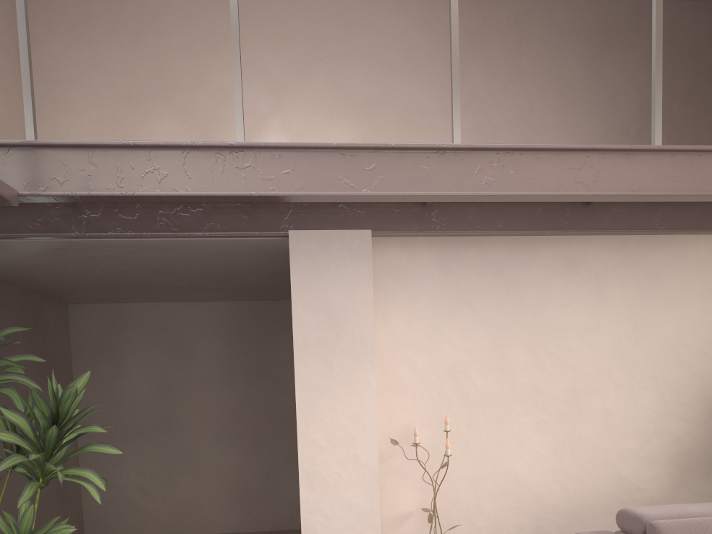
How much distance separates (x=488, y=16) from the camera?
575cm

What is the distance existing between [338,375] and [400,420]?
17.5 inches

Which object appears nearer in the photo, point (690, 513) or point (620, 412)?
point (690, 513)

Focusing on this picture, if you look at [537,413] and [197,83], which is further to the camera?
[197,83]

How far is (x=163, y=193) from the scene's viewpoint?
273 cm

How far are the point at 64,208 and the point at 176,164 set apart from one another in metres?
0.96

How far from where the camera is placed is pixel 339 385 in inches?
126

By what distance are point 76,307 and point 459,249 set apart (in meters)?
3.64

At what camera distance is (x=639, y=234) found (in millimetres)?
3605

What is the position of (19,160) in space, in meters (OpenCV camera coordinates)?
(-1.28, -0.38, 2.75)

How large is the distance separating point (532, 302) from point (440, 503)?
3.86 feet

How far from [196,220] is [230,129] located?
2146 millimetres

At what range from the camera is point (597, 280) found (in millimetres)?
3574

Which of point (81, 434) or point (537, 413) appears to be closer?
point (81, 434)

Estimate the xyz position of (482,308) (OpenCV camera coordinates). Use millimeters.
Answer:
(669, 214, 3502)

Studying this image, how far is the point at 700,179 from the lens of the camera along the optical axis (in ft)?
9.65

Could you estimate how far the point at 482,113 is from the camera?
5.62 m

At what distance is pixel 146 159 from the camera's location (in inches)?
110

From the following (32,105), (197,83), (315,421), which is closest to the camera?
(32,105)

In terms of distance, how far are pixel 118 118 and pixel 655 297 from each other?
159 inches

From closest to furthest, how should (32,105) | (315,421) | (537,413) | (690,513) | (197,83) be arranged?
(690,513)
(32,105)
(315,421)
(537,413)
(197,83)

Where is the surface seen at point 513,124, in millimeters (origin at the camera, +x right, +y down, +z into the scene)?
(1252, -1086, 5628)

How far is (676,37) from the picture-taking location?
19.2ft
